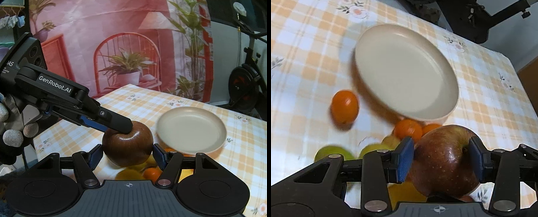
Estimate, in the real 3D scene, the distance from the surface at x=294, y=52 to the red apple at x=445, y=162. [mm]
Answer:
Roughly 254mm.
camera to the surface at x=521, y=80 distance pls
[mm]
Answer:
Roughly 876mm.
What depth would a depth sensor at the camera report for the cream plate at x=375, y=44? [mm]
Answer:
Roughly 348mm.
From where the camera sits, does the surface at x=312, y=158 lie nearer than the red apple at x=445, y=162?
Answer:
No.
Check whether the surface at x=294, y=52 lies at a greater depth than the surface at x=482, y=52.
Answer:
No.
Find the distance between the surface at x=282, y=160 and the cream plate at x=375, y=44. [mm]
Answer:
Roughly 231mm.
